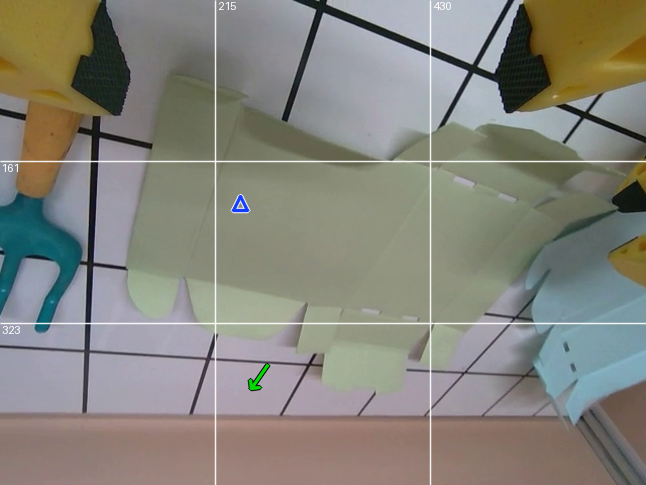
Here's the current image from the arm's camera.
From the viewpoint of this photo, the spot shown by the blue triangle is 26.8cm away.
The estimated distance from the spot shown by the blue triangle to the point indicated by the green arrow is 22.7cm.
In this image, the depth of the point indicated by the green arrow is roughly 40.9cm.
